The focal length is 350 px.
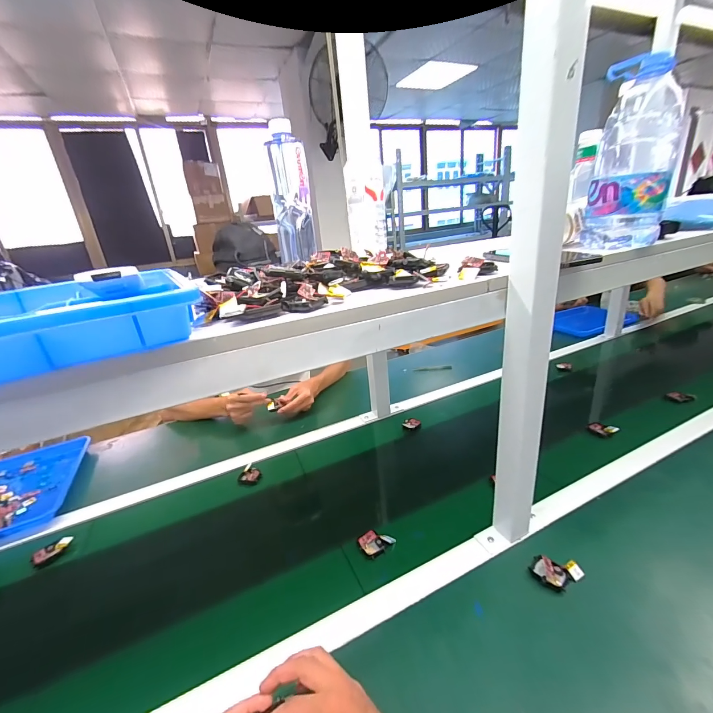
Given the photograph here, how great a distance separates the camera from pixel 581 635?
42.1 cm

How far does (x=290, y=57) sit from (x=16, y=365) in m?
2.659

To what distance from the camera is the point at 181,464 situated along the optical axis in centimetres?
89.2

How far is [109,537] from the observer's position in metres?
0.642

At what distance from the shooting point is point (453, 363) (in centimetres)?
113.9

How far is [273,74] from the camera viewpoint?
7.333ft

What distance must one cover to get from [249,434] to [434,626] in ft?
2.227

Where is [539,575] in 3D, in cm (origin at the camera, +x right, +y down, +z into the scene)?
(25.2, 30.2, 47.7)

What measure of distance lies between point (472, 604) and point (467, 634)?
0.037 meters

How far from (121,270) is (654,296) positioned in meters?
1.498

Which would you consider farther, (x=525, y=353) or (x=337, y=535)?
(x=337, y=535)

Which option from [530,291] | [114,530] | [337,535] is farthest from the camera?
[337,535]

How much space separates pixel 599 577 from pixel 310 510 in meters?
0.868

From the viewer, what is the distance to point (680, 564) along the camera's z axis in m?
0.482

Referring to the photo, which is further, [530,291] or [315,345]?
[530,291]

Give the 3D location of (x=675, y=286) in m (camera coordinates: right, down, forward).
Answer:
(1.568, -0.343, 1.700)

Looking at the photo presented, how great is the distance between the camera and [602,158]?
0.504m

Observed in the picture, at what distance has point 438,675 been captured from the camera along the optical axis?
0.407m

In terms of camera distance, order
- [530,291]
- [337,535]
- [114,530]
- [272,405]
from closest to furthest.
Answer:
[530,291]
[114,530]
[272,405]
[337,535]

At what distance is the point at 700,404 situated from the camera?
0.800 m

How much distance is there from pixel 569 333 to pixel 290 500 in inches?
46.91

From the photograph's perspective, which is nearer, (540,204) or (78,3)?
(540,204)

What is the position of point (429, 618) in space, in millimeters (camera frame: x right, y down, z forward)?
(96, 347, 458)
